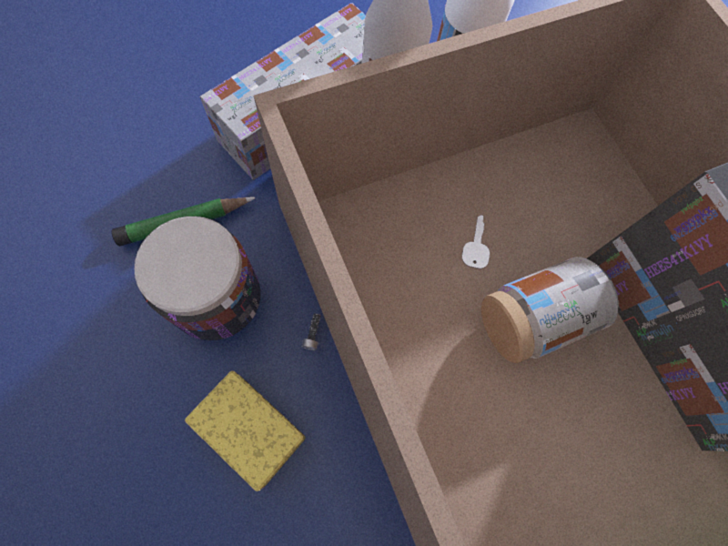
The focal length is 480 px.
How far is the surface at (534, 486) from where the picture was taken?
[A] 152.7 cm
[B] 80.6 cm
[C] 42.5 cm
[D] 22.4 cm
C
What's the camera's distance to the bolt at (312, 334)?
[A] 45.1 cm
[B] 22.9 cm
[C] 89.0 cm
[D] 175.6 cm
A
Depth estimate for the jar at (550, 309), please.
[A] 40.6 cm
[B] 26.9 cm
A
